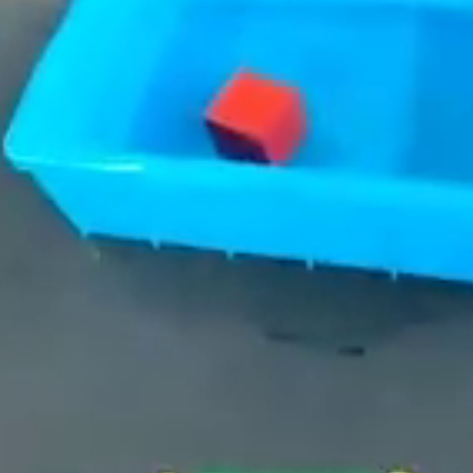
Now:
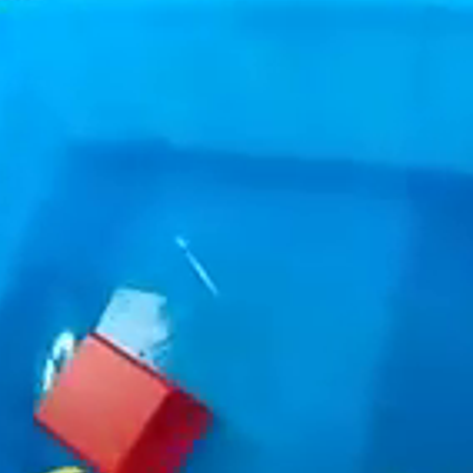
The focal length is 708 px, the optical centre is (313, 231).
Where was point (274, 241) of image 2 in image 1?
[337, 46]
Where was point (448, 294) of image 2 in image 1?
[444, 69]
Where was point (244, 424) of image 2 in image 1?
[327, 138]
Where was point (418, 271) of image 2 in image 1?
[425, 59]
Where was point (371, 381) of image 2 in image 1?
[403, 112]
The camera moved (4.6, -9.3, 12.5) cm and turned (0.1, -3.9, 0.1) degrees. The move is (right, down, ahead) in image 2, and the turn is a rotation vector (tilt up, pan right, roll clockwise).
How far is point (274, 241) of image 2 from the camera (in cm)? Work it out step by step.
In image 1: (337, 46)
Lens distortion: too large to triangulate
Depth by eye: about 21.1 cm
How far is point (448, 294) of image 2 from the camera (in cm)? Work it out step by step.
In image 1: (444, 69)
Lens distortion: too large to triangulate
Depth by eye: about 19.3 cm
